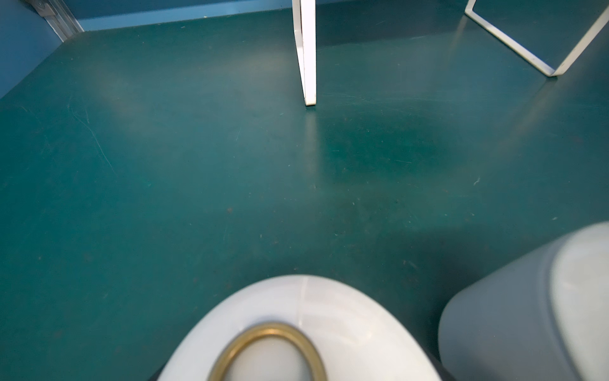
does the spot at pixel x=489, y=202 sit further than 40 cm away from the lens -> No
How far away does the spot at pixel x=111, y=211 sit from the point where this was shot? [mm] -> 180 mm
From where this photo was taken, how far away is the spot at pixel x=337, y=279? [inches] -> 5.5 in
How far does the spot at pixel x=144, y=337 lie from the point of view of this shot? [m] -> 0.129 m
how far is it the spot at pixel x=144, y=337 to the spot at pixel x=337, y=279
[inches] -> 4.8 in
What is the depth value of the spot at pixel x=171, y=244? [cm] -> 16.1 cm
